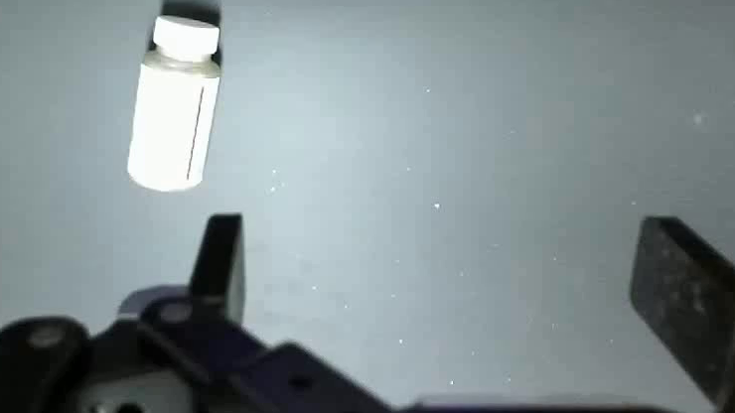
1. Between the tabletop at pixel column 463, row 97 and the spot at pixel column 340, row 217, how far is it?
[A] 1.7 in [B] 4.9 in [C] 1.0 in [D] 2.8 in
B
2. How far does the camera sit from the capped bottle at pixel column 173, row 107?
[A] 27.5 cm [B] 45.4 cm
B
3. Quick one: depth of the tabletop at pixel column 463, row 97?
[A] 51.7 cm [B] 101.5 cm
A
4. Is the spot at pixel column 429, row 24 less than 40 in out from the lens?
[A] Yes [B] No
A
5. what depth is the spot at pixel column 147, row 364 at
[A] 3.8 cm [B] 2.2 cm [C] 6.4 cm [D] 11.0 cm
D
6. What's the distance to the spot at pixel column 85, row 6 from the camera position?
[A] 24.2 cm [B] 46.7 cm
B
